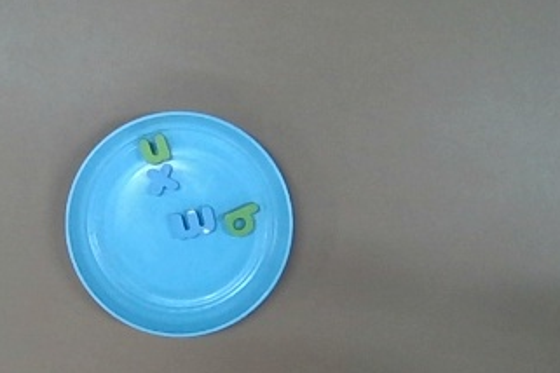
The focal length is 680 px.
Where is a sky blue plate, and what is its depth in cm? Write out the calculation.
Location: (163, 283)
Edges: (65, 224), (293, 224)
Size in pixels = 293 - 65 = 228 px
Actual size ≈ 20.2 cm
Distance from the camera = focal length * actual size / size in pixels = 680 * 20.2 / 228 = 60.2 cm
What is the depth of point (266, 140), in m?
0.61
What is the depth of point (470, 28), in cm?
58.7
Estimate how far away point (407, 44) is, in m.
0.59
